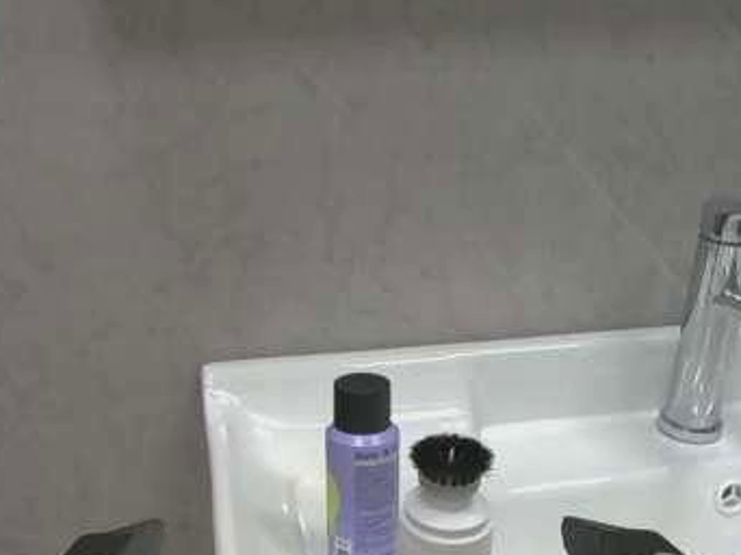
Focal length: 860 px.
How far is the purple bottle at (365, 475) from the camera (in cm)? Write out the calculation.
True span ~ 4.1 cm
Edge pixels: (328, 475), (397, 475)
Span in the image = 397 - 328 = 69 px
Distance = focal length * true span / span in the image = 860 * 4.1 / 69 = 51.1 cm
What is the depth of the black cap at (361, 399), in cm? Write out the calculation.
True span ~ 3.5 cm
Edge pixels: (361, 373), (361, 432)
Span in the image = 432 - 373 = 59 px
Distance = focal length * true span / span in the image = 860 * 3.5 / 59 = 51.0 cm
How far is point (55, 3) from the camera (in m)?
0.584
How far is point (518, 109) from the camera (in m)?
0.665
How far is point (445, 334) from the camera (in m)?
0.717
